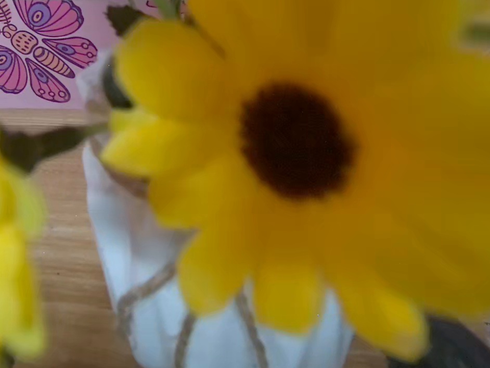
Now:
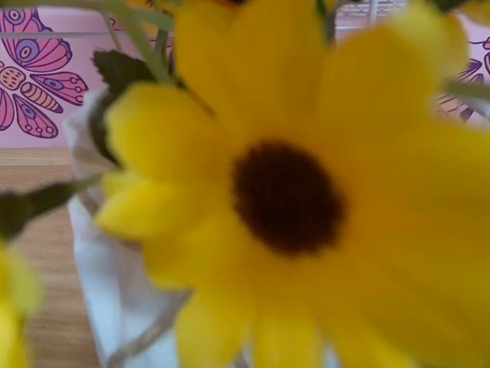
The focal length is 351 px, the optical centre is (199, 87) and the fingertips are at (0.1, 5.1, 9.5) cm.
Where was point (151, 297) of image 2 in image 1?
[160, 246]
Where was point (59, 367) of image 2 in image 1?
[73, 310]
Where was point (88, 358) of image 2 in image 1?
[100, 303]
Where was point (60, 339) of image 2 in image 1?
[74, 285]
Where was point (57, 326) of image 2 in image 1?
[71, 273]
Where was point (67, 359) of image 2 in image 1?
[80, 303]
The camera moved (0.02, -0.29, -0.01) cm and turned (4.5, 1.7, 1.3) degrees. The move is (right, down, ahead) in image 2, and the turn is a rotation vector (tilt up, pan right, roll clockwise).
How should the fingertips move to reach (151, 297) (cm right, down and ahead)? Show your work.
Same point in image 1: (160, 246)
Lens distortion: small, but non-square pixels can throw off triangulation
Depth ≈ 7.9 cm
Right of the camera ≈ -1.1 cm
Down from the camera ≈ 4.4 cm
Offset = (right, down, depth) - fingertips = (-1.1, 4.4, 7.9) - (0.1, 5.1, 9.5) = (-1.2, -0.7, -1.6) cm
Between the fingers? maybe
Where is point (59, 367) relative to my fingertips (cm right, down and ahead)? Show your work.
Same point in image 1: (73, 310)
Lens distortion: small, but non-square pixels can throw off triangulation
Depth ≈ 11.4 cm
Right of the camera ≈ -4.6 cm
Down from the camera ≈ 8.5 cm
Offset = (right, down, depth) - fingertips = (-4.6, 8.5, 11.4) - (0.1, 5.1, 9.5) = (-4.7, 3.4, 1.9) cm
Between the fingers? no
